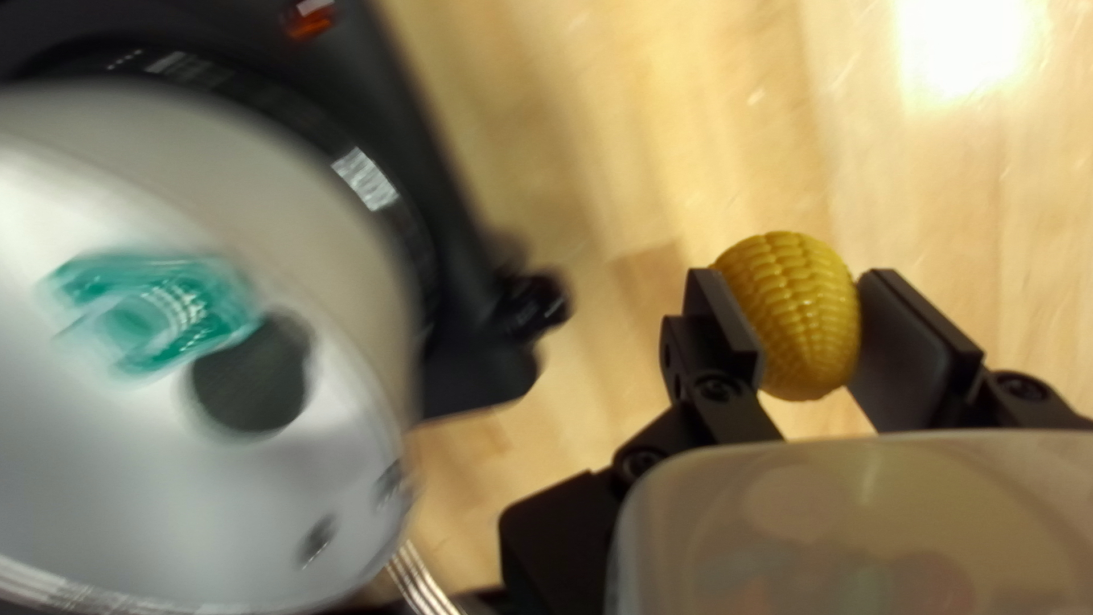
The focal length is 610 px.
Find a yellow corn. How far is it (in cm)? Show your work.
Pixel: (797, 308)
Endpoints: (764, 233), (831, 391)
Size in pixels = sqrt((831 - 764)^2 + (391 - 233)^2) = 172 px
Physical size: about 4.4 cm
Distance from the camera = focal length * physical size / size in pixels = 610 * 4.4 / 172 = 15.6 cm
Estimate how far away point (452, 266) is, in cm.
24.4
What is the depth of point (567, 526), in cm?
9.5
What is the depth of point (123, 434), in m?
0.25
